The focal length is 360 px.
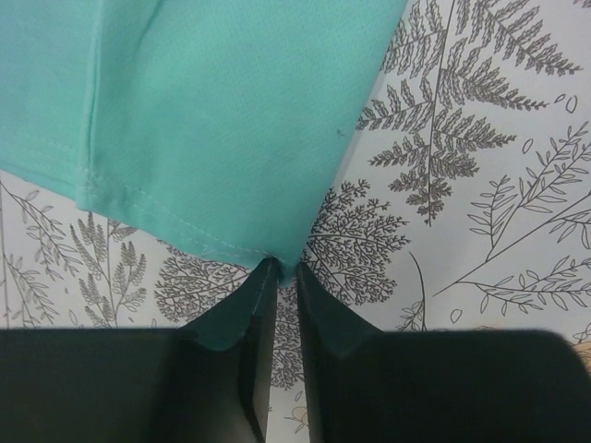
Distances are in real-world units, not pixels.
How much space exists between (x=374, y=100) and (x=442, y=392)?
0.11 m

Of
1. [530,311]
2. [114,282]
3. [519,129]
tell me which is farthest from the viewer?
[114,282]

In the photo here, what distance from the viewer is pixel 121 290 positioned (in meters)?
0.17

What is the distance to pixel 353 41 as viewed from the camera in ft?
0.38

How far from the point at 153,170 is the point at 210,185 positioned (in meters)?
0.02

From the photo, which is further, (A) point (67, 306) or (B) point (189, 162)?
(A) point (67, 306)

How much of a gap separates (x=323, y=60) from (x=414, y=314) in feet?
0.35

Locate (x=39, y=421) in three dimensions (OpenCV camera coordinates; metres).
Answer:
(-0.020, 0.016, 0.028)

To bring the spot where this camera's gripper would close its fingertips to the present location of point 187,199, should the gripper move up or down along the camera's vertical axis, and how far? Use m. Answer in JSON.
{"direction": "up", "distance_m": 0.028}

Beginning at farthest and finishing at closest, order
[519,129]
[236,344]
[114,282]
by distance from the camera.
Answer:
[114,282] → [519,129] → [236,344]

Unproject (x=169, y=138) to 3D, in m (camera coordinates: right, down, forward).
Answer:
(-0.045, -0.033, 0.137)

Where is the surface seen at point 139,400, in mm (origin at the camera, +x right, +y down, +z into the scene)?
(-12, 14, 29)

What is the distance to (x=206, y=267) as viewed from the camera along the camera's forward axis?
0.522 ft

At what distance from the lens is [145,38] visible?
0.12 meters

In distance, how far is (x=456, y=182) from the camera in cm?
12.9

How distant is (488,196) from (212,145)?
103mm

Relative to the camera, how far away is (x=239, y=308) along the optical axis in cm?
9.2

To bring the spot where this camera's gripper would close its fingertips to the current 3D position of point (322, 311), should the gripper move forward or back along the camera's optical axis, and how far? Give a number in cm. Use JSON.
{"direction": "back", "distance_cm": 6.0}

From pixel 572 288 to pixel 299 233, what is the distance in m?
0.11

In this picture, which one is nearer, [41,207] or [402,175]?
[402,175]

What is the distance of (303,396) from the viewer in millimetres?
180

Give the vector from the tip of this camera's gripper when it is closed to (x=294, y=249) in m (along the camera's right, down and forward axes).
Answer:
(0.004, -0.008, -0.002)

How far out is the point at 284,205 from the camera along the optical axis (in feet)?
0.46

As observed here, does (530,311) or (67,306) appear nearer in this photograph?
(530,311)

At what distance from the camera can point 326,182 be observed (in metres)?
0.14

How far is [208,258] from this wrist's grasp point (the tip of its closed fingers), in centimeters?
3.4
